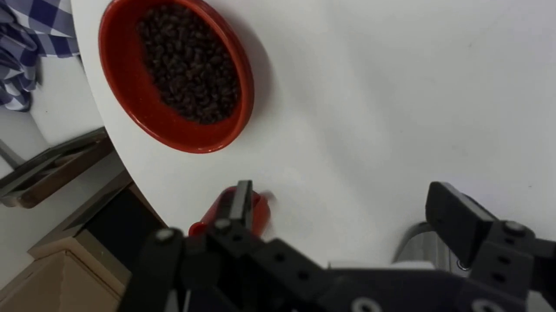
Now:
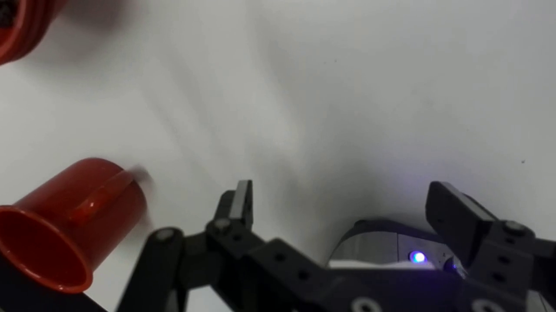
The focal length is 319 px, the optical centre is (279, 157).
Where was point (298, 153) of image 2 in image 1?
[378, 182]
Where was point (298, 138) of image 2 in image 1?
[378, 173]
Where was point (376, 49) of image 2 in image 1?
[428, 125]
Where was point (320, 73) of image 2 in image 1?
[392, 137]
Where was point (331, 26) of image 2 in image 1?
[398, 113]
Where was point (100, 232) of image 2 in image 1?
hidden
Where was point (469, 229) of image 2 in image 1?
on the gripper
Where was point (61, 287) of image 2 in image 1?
hidden
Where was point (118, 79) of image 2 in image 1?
[259, 141]
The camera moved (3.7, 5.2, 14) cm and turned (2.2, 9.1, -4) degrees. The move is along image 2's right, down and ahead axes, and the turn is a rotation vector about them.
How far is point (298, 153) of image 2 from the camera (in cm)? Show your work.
Match in image 1: (378, 182)
Lens distortion: small
Without the rotation = (378, 182) rotated by (-2.2, -9.1, 4) degrees = (323, 198)
Disparity in y = 198 - 153 = 45 px
Pixels from centre = 198 - 157 = 41 px
Depth = (focal length * move down - pixels from centre * move ahead) / disparity = (319 * 5.2 - 41 * 14) / 45 = (1658.8 - 574) / 45 = 1084.8 / 45 = 24.1 cm
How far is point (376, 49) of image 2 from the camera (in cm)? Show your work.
Match in image 1: (428, 125)
Lens distortion: small
Without the rotation = (428, 125) rotated by (-2.2, -9.1, 4) degrees = (371, 147)
Disparity in y = 147 - 49 = 98 px
Pixels from centre = 147 - 157 = -10 px
Depth = (focal length * move down - pixels from centre * move ahead) / disparity = (319 * 5.2 - (-10) * 14) / 98 = (1658.8 - (-140)) / 98 = 1798.8 / 98 = 18.4 cm
